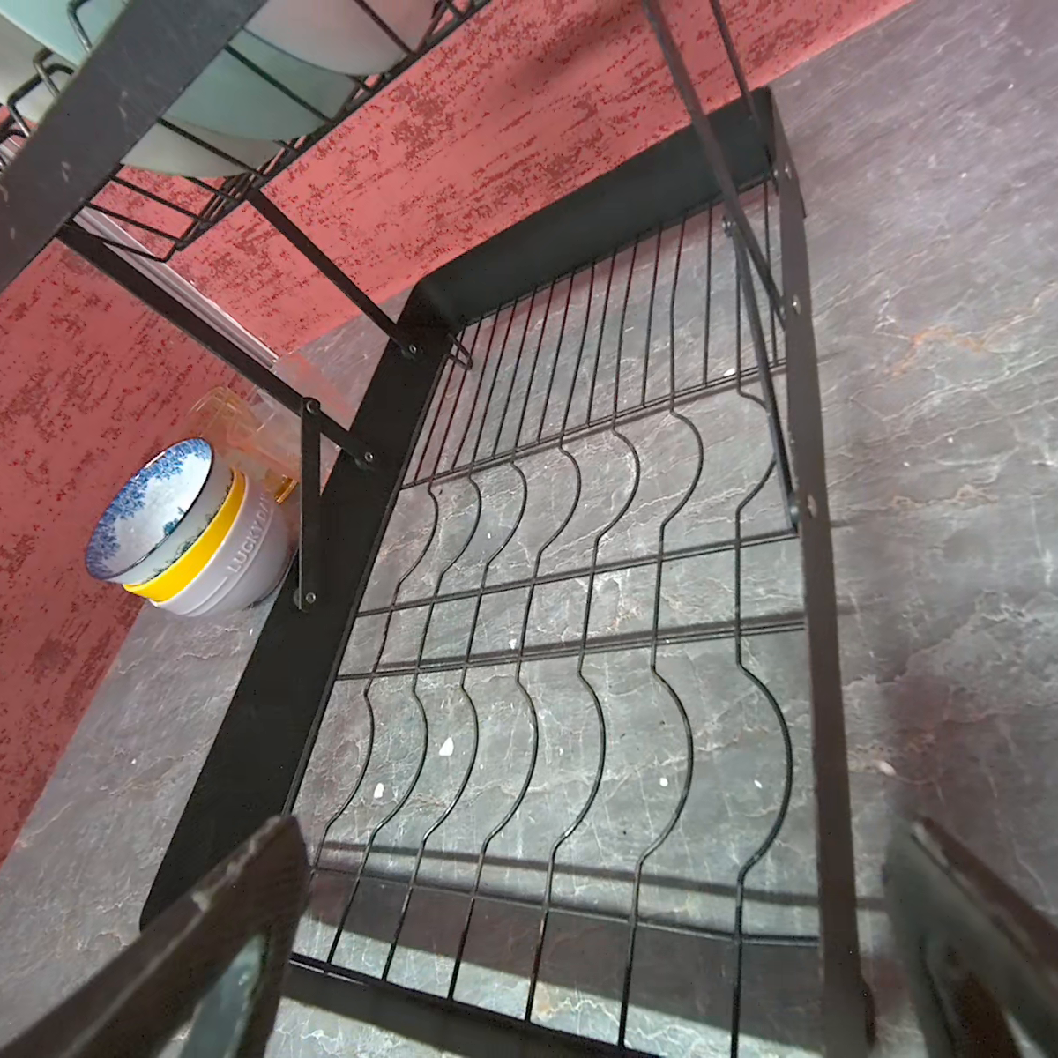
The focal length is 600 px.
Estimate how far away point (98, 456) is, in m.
0.677
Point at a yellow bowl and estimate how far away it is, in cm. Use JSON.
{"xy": [160, 589], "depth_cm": 42.8}
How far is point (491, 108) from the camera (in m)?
0.534
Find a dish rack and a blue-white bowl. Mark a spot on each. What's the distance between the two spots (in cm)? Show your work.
Dish rack: at (542, 677), depth ≈ 29.2 cm
Blue-white bowl: at (167, 504), depth ≈ 44.4 cm
Offset in the image plane ≈ 30.3 cm
Depth offset = 44.4 - 29.2 = 15.2 cm
Distance = sqrt(offset in the image plane^2 + depth offset^2) = sqrt(30.3^2 + 15.2^2) = 33.9 cm
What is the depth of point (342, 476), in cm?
37.8
